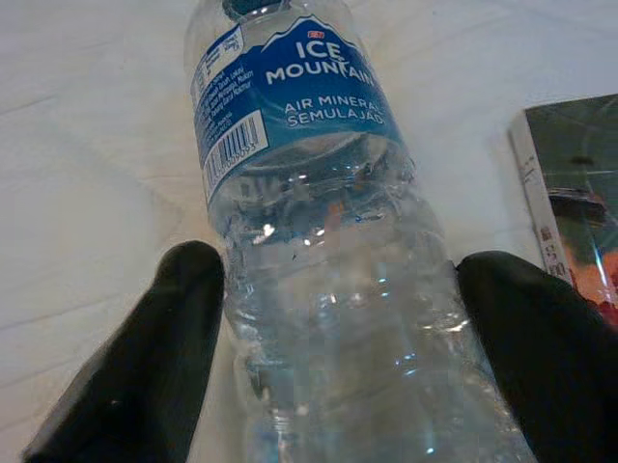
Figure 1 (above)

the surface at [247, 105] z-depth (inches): 3.9
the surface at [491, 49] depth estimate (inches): 5.9
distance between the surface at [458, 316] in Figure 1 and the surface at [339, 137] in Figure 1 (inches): 2.1
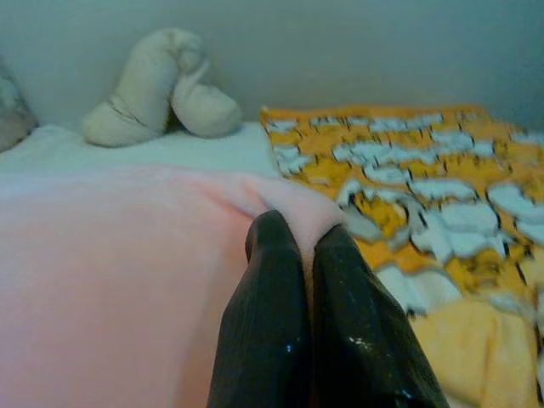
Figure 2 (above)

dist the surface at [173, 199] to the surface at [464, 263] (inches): 18.1
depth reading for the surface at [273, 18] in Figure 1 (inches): 4.2
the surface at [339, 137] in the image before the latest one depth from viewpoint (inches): 3.8
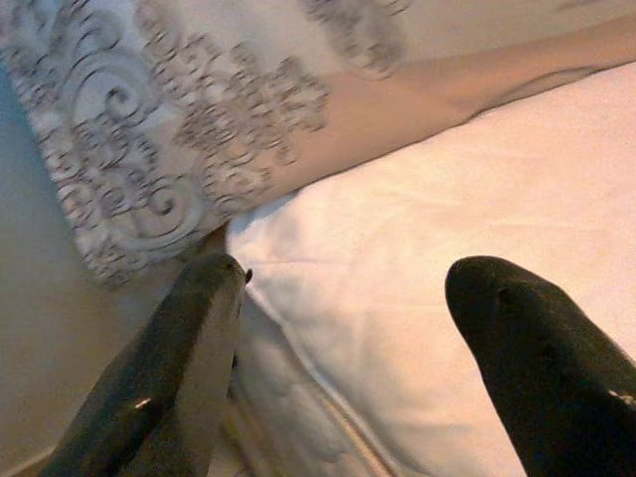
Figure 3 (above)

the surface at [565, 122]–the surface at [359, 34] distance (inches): 11.2
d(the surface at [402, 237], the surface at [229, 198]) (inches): 5.9
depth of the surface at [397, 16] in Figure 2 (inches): 40.0
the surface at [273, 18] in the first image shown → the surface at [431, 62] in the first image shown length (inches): 2.9
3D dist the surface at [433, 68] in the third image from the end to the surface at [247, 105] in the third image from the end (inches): 3.4
